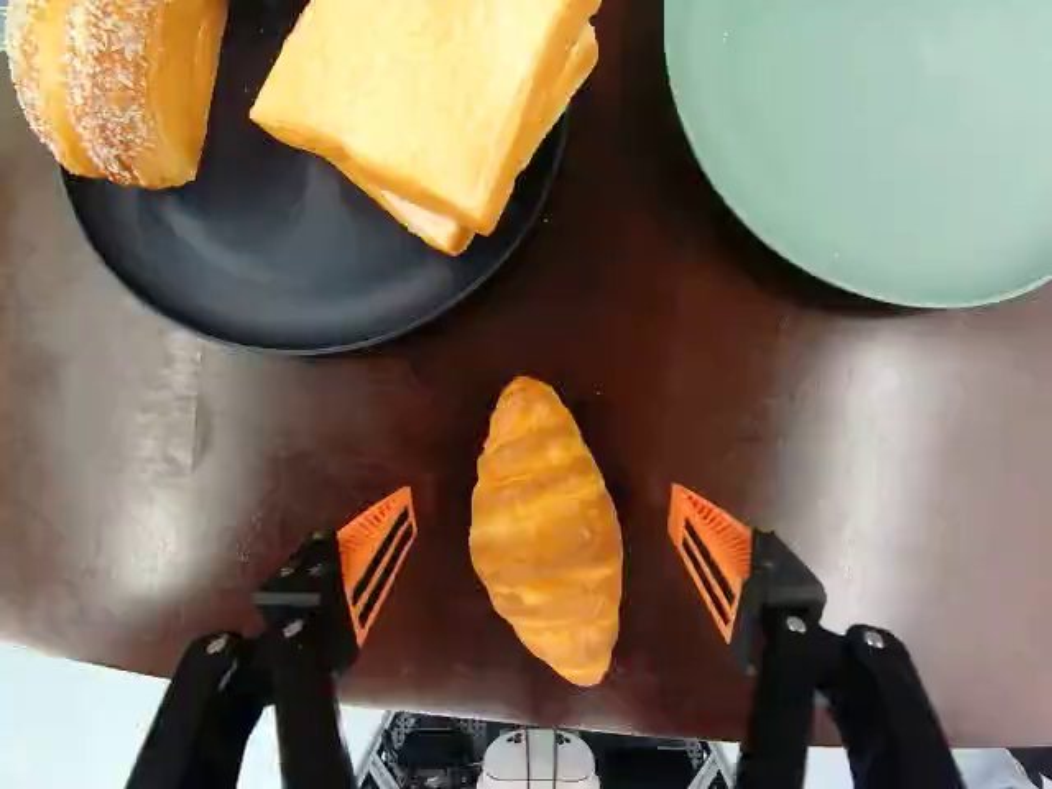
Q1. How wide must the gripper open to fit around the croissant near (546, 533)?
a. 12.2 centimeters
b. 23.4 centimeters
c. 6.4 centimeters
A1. c.

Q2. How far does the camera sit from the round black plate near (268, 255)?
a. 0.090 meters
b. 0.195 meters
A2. b.

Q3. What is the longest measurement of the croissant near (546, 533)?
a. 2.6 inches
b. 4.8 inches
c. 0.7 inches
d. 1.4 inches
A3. b.

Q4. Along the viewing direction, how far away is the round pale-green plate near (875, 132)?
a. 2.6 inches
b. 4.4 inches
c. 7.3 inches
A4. c.

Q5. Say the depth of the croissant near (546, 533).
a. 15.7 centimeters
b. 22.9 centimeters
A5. a.

